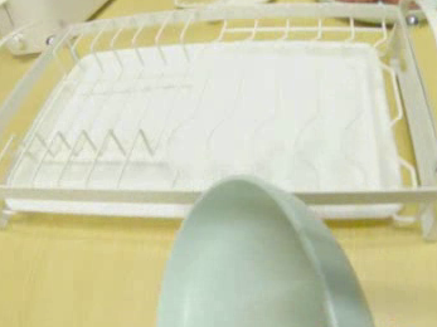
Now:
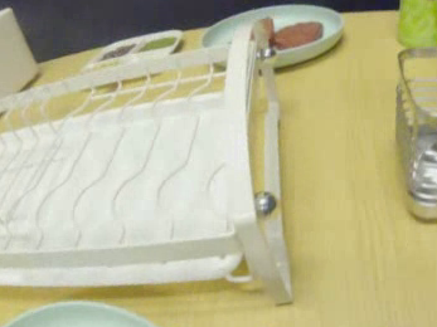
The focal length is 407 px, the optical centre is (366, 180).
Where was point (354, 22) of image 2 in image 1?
out of view
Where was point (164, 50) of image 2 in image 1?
out of view
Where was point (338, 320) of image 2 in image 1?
out of view
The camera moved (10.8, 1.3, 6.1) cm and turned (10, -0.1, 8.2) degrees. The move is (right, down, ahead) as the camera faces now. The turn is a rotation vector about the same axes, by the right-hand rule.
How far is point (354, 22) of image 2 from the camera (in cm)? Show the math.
In image 1: out of view, so can't triangulate
Depth ≈ 59.6 cm
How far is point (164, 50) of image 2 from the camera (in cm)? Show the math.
In image 1: out of view, so can't triangulate
Depth ≈ 50.2 cm
